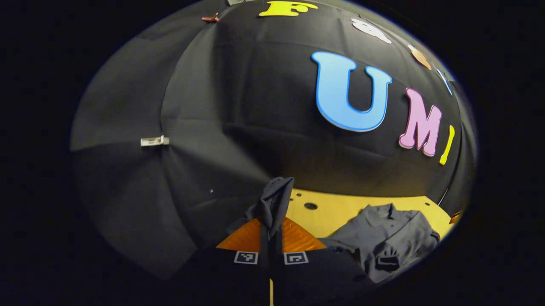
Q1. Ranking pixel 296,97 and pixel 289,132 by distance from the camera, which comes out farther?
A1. pixel 289,132

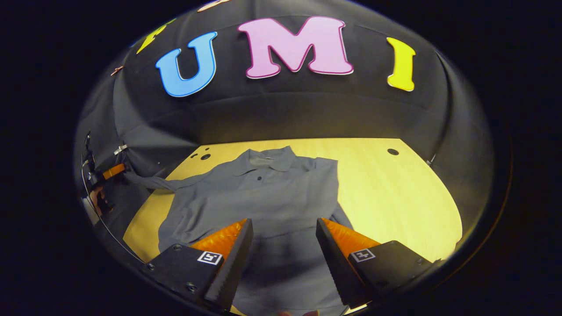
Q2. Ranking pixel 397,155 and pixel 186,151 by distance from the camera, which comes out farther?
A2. pixel 186,151

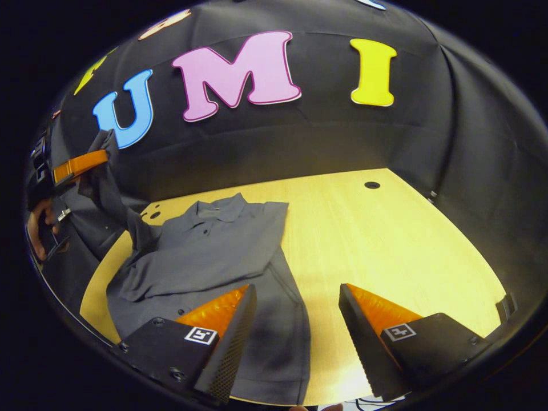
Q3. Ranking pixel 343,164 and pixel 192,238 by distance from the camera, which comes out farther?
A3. pixel 343,164

